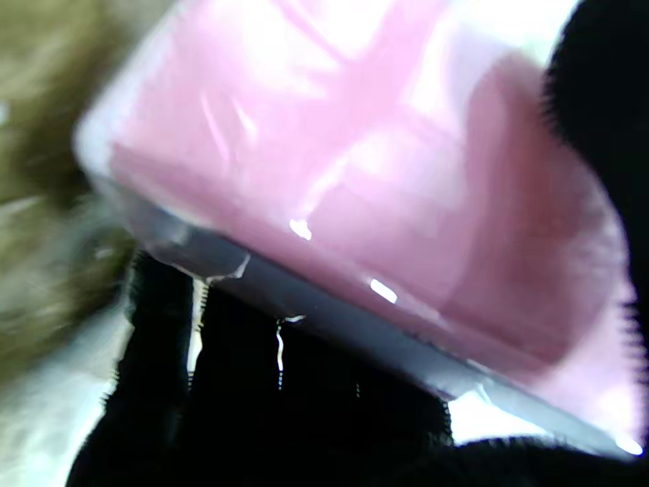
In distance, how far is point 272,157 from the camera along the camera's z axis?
82 mm

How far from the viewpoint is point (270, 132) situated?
0.083 m

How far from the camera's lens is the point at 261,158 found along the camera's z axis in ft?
0.267

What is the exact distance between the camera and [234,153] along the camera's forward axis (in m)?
0.080
